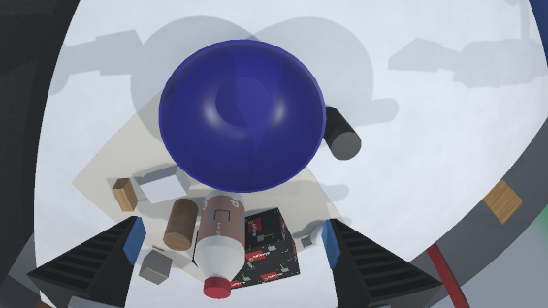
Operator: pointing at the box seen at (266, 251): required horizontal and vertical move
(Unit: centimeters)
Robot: The move is 3.3 cm right and 18.6 cm down.
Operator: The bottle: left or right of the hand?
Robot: From what I can see, left.
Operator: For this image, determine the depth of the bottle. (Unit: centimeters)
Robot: Approximately 27.4 cm.
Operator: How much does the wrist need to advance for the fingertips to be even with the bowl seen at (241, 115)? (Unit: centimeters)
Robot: Roughly 19.0 cm ahead of the tips.
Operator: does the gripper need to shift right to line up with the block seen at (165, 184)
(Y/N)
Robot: N.
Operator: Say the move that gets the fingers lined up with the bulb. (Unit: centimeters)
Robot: The move is 11.2 cm right and 20.9 cm down.
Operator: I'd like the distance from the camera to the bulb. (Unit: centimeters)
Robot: Roughly 38.0 cm.
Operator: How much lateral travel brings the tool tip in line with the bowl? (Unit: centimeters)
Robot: 0.1 cm right or so.
